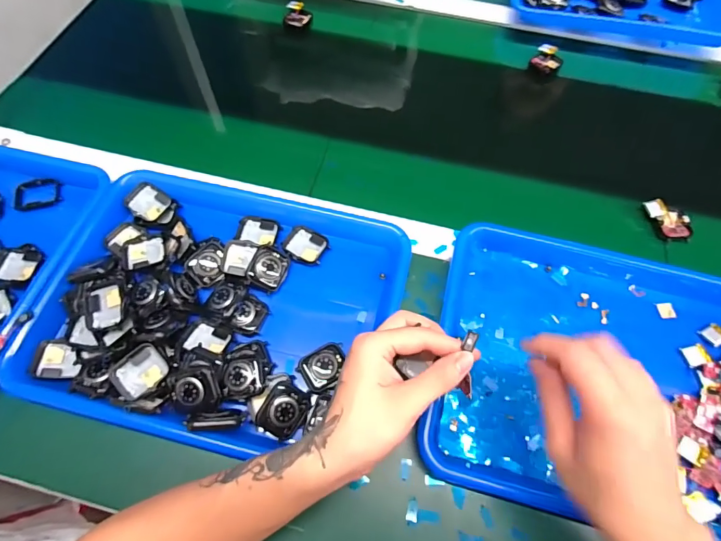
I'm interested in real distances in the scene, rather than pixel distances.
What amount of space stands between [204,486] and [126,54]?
74.1 cm

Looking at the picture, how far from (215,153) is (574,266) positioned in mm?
859

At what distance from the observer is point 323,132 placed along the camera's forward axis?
1.046 m

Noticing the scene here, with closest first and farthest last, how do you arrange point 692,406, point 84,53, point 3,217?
point 692,406 → point 3,217 → point 84,53

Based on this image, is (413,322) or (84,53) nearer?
(413,322)

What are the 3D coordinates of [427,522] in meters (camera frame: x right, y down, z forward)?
(0.055, 0.209, 0.334)

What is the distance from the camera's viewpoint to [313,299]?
0.414 metres

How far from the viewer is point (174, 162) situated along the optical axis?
2.964 ft

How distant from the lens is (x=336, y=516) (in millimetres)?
332

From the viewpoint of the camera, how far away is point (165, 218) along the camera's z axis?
0.437m

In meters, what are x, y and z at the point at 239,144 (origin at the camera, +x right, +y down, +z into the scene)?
(-0.310, -0.322, 1.035)

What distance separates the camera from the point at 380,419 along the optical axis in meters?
0.263

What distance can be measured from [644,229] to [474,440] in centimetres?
33.0

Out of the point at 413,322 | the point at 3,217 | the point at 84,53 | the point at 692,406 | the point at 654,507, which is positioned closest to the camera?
the point at 654,507

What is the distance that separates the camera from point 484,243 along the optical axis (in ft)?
1.440

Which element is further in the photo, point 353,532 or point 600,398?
point 353,532

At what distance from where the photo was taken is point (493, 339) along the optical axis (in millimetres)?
393

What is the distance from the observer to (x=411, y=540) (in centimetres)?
32.8

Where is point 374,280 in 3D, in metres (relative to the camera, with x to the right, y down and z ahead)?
(0.014, 0.011, 0.420)

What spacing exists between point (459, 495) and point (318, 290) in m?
0.226

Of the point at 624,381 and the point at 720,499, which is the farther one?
the point at 720,499

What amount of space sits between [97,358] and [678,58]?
2.833ft

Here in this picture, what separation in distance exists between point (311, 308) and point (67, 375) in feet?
0.743
